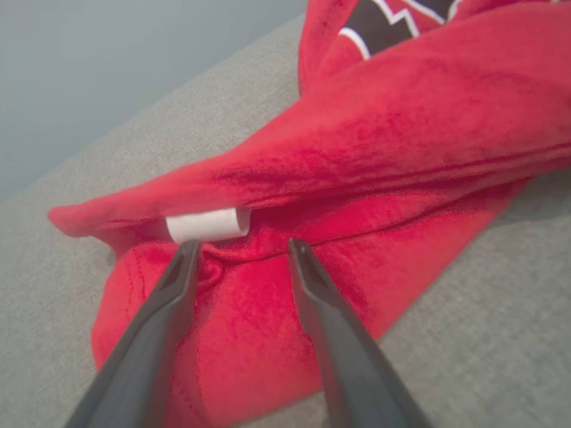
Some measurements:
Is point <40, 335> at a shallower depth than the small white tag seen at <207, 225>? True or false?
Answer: false
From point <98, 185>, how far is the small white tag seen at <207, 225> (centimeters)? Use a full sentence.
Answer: The distance of point <98, 185> from the small white tag seen at <207, 225> is about 14.1 cm.
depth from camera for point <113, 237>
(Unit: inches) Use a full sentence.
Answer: The range from the camera to point <113, 237> is 4.4 in.
